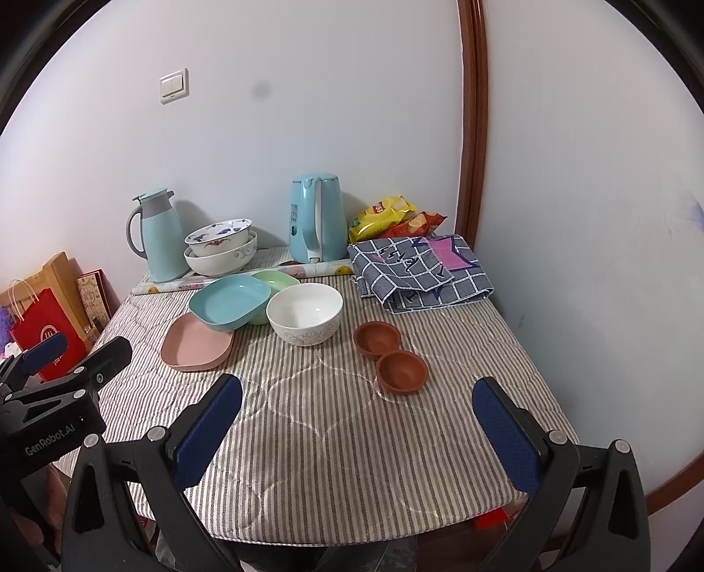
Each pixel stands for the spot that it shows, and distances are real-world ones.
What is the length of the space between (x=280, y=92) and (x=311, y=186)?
1.031 ft

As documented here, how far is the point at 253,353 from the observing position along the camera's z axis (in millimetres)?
419

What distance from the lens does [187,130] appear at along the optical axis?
1.694ft

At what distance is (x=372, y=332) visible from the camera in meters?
0.43

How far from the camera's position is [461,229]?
776 millimetres

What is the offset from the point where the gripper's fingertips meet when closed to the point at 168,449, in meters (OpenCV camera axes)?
(-0.058, 0.009, -0.071)

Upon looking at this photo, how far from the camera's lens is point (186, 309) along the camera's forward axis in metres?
0.51

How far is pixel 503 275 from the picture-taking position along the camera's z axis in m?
0.65

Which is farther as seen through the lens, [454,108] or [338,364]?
[454,108]

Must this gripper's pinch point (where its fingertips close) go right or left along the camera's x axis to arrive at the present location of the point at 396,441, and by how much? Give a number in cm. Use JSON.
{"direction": "right", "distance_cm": 4.6}

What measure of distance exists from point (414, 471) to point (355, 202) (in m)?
0.66

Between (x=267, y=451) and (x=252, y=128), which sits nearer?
(x=267, y=451)

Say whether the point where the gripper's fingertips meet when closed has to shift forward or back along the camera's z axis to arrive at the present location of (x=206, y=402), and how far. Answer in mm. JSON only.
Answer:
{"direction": "back", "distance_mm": 47}

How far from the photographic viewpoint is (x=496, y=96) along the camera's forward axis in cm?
48.0

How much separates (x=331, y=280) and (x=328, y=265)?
3.3 cm

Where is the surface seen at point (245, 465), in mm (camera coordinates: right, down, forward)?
(-137, 203, 266)

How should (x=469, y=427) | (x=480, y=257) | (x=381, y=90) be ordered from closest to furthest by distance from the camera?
(x=469, y=427) → (x=381, y=90) → (x=480, y=257)

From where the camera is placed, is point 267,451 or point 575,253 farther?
point 575,253

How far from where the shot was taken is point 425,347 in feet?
1.40

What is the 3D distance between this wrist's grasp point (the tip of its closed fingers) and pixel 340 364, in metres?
0.28

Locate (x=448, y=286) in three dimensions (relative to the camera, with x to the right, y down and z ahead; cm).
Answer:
(18.5, -2.6, 52.9)

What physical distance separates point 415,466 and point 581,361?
0.38m

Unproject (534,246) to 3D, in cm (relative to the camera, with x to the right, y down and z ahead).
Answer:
(39.4, -11.8, 50.0)

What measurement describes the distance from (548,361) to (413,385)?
363 millimetres

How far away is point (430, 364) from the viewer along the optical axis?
0.40 meters

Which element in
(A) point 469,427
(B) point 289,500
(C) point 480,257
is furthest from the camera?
(C) point 480,257

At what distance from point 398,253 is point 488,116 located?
47.7cm
